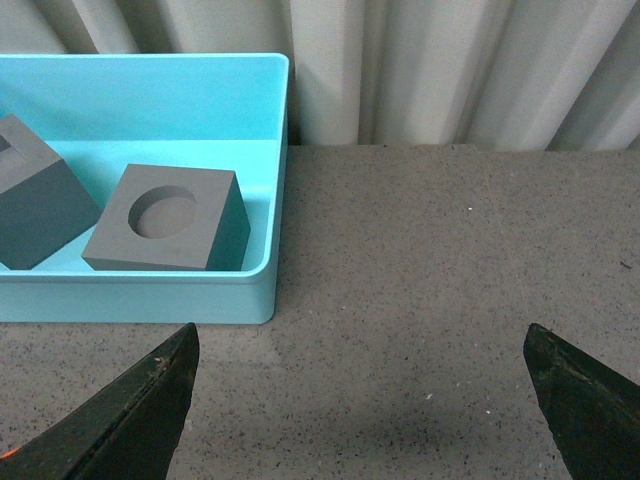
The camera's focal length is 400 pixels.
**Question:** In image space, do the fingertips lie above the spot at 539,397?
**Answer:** yes

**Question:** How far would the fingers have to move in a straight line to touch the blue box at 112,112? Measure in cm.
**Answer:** 42.7 cm

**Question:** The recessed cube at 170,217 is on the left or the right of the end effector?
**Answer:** left

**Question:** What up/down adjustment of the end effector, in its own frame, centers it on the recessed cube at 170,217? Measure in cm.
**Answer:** 6.4 cm down

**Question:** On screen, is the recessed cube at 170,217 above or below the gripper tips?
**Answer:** above

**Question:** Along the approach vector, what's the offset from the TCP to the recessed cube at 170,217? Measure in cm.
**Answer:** 19.6 cm

